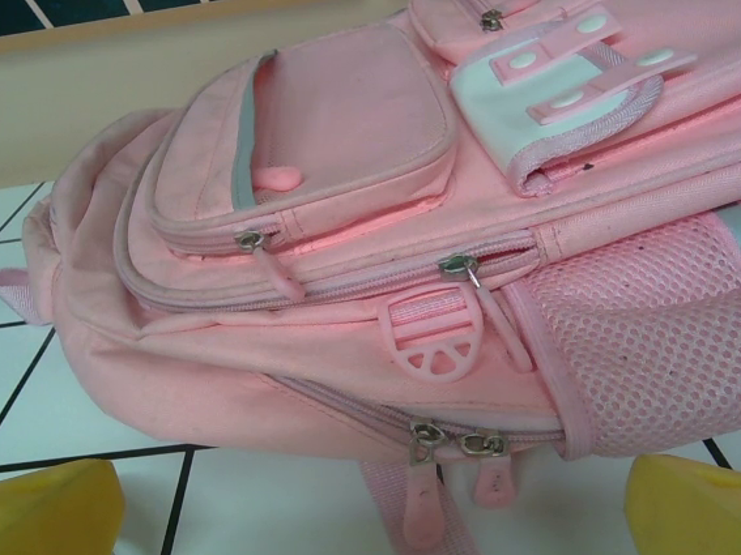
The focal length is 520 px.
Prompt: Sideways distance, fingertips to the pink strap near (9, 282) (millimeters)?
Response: Left: 206 millimeters

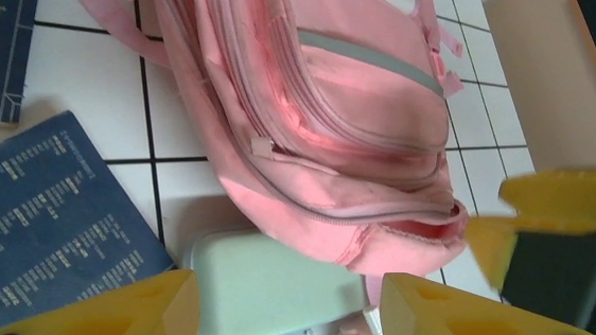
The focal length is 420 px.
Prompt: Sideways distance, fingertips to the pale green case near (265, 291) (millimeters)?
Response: Left: 14 millimeters

